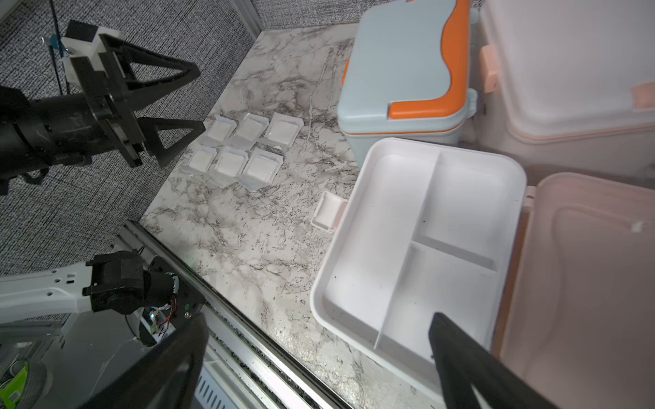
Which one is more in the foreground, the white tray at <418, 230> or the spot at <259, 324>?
white tray at <418, 230>
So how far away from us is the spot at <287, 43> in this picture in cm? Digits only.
74.2
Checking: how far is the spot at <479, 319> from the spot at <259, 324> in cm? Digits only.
33.5
